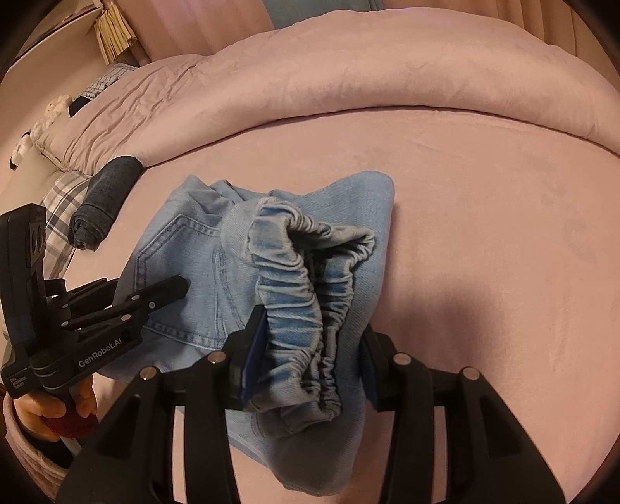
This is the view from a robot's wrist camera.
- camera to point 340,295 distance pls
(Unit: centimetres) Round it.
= 10
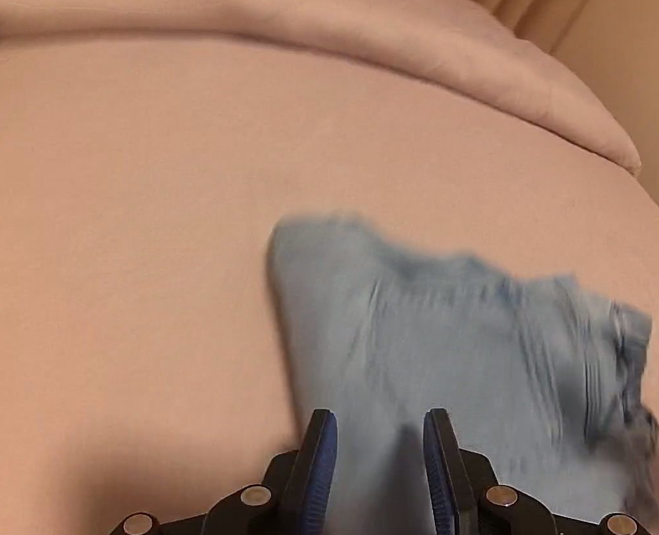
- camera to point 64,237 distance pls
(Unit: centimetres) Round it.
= 19
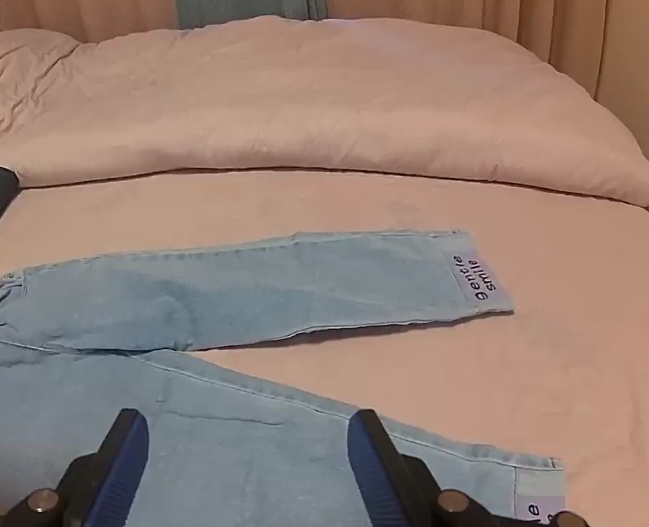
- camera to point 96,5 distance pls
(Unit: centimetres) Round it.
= 110
